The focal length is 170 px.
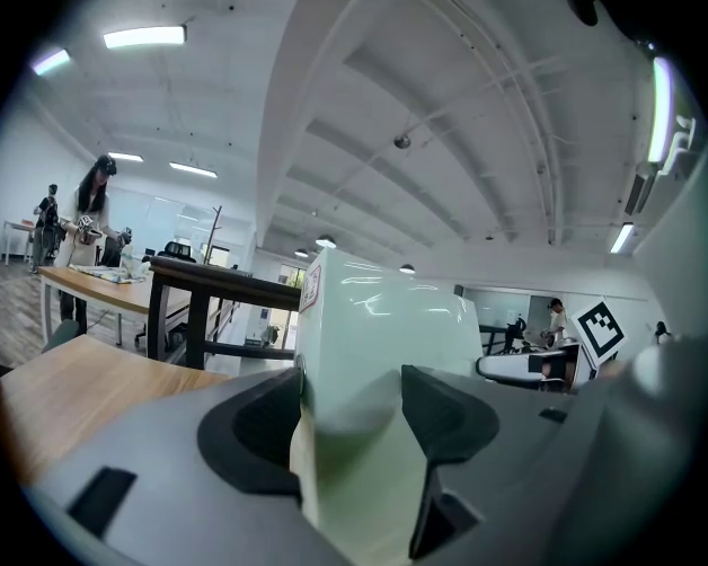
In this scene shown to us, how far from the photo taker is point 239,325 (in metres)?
2.787

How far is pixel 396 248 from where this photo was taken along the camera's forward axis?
716.8cm

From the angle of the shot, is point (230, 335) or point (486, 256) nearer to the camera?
point (230, 335)

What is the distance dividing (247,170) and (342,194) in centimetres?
265.6

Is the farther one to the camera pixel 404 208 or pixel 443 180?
pixel 404 208

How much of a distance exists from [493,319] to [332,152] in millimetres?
7265

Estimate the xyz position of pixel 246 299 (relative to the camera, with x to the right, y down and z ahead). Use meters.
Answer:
(-0.342, 0.052, 0.488)

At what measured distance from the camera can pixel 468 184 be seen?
2.886m

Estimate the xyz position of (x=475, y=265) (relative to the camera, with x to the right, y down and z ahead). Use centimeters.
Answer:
(411.7, -59.5, 506.9)

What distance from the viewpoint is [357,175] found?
3.536m

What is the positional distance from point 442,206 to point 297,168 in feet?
12.707

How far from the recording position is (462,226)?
14.901ft

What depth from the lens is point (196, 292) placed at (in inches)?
15.86

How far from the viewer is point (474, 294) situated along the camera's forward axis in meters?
5.919

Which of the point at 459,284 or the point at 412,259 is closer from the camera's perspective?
the point at 459,284

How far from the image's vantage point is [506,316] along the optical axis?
4871mm

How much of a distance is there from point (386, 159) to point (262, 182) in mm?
2399

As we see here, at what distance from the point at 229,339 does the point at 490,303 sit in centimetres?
766.0

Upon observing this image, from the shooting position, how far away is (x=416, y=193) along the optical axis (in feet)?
12.085

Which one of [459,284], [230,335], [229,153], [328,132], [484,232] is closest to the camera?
[230,335]

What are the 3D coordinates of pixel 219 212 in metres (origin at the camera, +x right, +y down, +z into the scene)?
(-1.697, -0.892, 1.723)

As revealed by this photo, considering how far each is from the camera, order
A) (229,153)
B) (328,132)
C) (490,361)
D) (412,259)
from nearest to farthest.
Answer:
(490,361) → (328,132) → (229,153) → (412,259)

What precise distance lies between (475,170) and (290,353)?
3.882m
